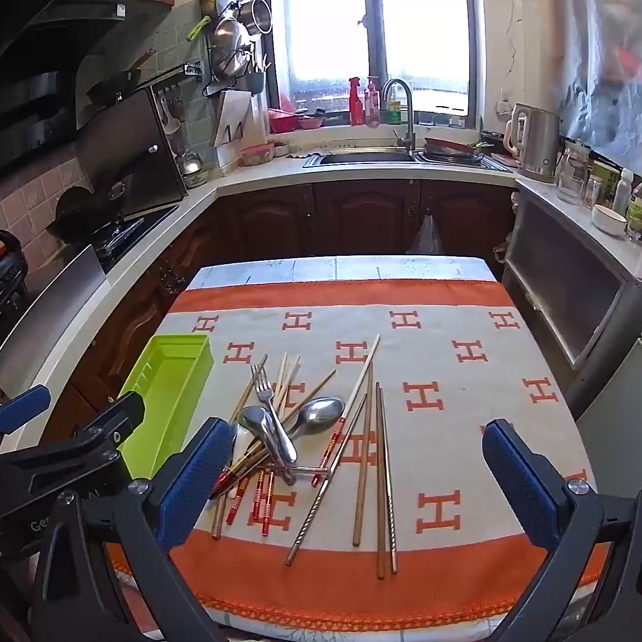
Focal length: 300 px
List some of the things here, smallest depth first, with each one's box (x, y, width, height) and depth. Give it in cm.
- wooden chopstick: [211, 353, 57, 187]; 26.1 cm
- silver fork: [251, 366, 47, 98]; 30.9 cm
- wooden chopstick: [211, 369, 125, 130]; 31.3 cm
- silver spoon: [238, 406, 58, 79]; 33.3 cm
- silver spoon: [289, 397, 55, 39]; 35.0 cm
- green plastic tray: [120, 334, 93, 145]; 41.1 cm
- orange white tablecloth: [159, 274, 434, 368]; 42.3 cm
- glass jar: [584, 175, 19, 34]; 64.8 cm
- glass jar: [558, 144, 31, 60]; 69.1 cm
- electric kettle: [505, 103, 55, 80]; 78.8 cm

